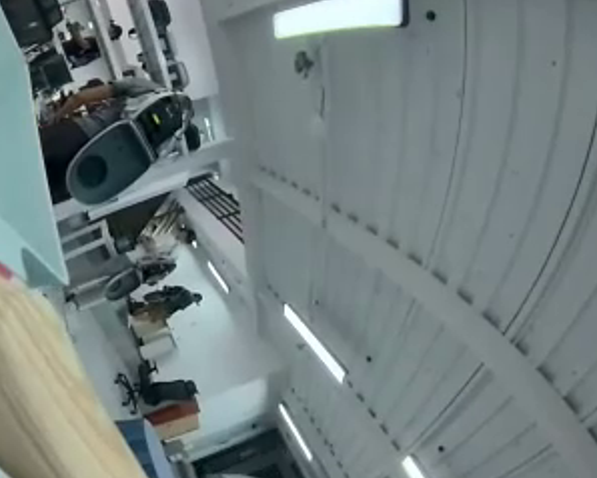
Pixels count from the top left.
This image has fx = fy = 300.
From the camera's point of view, which is nearer: the spot at pixel <355, 141> or the spot at pixel <271, 101>?
Answer:
The spot at pixel <355, 141>.
From the camera's point of view, which is nearer: the spot at pixel <301, 159> or the spot at pixel <399, 435>?
Answer:
The spot at pixel <399, 435>.
From the camera's point of view, which is nearer: the spot at pixel <369, 81> or the spot at pixel <369, 253>?
Answer:
The spot at pixel <369, 81>.
What is the distance between the camera and the spot at pixel <433, 249>?
Answer:
2.21 meters.
need distance the spot at pixel <433, 249> to the spot at pixel <271, 101>
Answer:
2.21 meters.
How far does the spot at pixel <301, 159> sit from the spot at pixel <355, 141>?
Answer:
0.74 meters.
Distance, the spot at pixel <399, 435> to the spot at pixel <369, 81>?
Answer:
2.85 meters.
